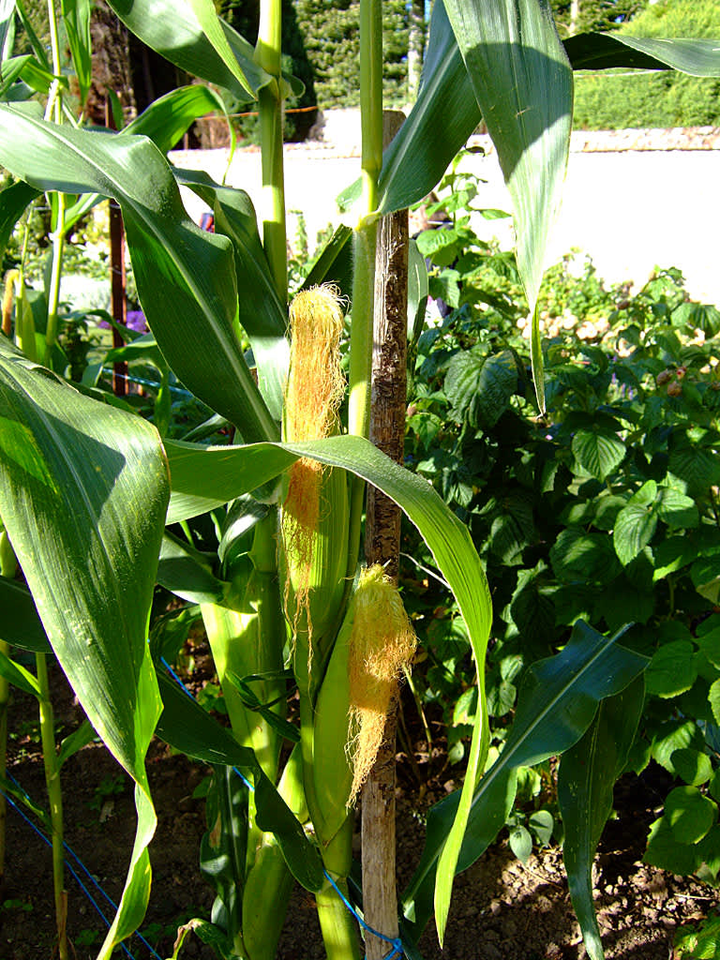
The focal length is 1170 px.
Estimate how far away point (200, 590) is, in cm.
99.0
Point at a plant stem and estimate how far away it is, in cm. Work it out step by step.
Location: (54, 276)
Endpoints: (47, 366), (61, 193)
Size in pixels = sqrt((61 - 47)^2 + (366 - 193)^2) = 174 px
Real size ≈ 16.2 cm
Depth = focal length * real size / size in pixels = 1170 * 16.2 / 174 = 108.9 cm
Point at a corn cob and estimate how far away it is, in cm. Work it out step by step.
Location: (313, 479)
Endpoints: (310, 695), (316, 289)
Size in pixels = sqrt((316 - 310)^2 + (695 - 289)^2) = 406 px
Real size ≈ 29.2 cm
Depth = focal length * real size / size in pixels = 1170 * 29.2 / 406 = 84.1 cm
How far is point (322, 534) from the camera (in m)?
0.85
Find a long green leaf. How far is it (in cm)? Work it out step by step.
Location: (527, 742)
Endpoints: (406, 915), (610, 638)
Size in pixels = sqrt((610 - 406)^2 + (915 - 638)^2) = 344 px
Real size ≈ 29.6 cm
Depth = focal length * real size / size in pixels = 1170 * 29.6 / 344 = 100.7 cm
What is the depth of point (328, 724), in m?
0.89
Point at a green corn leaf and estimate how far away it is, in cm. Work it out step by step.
Location: (416, 505)
Endpoints: (171, 443), (486, 709)
Size in pixels = sqrt((486 - 171)^2 + (709 - 443)^2) = 412 px
Real size ≈ 25.4 cm
Depth = focal length * real size / size in pixels = 1170 * 25.4 / 412 = 72.1 cm
